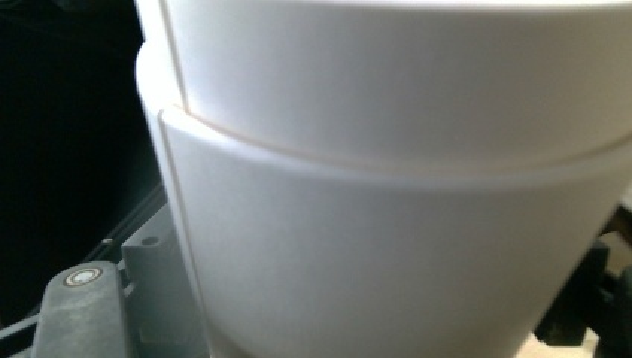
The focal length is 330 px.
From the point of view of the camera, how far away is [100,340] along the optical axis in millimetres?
55

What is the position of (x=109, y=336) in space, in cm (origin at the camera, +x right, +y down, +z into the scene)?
(-3.5, 2.7, 5.5)

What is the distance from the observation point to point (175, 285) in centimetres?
7.3

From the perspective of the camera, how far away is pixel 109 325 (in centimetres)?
5.7

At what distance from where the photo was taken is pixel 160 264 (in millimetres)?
69

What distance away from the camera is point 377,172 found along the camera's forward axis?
4.4cm

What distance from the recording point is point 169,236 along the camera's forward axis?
70 millimetres

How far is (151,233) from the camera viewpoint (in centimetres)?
7.0

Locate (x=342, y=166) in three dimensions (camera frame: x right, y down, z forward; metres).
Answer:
(0.004, -0.002, 0.044)

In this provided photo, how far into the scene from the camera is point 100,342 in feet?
0.179

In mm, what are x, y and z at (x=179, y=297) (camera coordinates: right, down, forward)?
(-31, 27, 74)

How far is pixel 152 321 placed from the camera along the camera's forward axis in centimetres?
7.3
